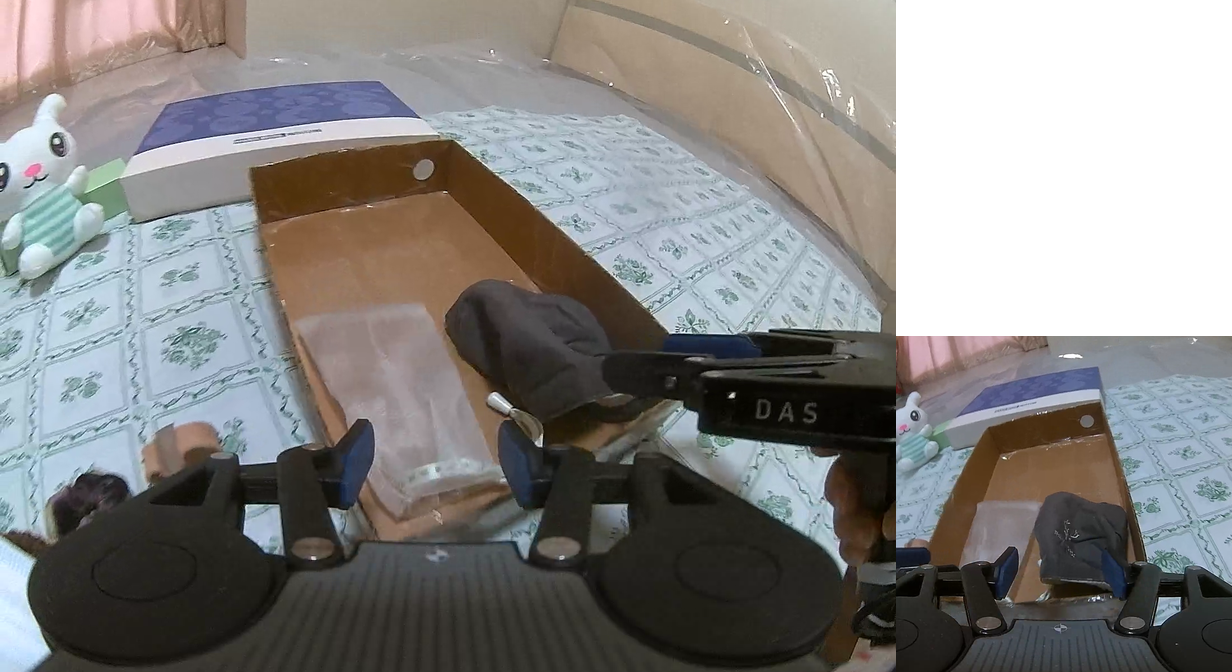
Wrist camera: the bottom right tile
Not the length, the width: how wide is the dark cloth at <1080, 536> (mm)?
Around 91 mm, I'd say.
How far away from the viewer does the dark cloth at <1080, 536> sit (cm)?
Depth: 23.2 cm.
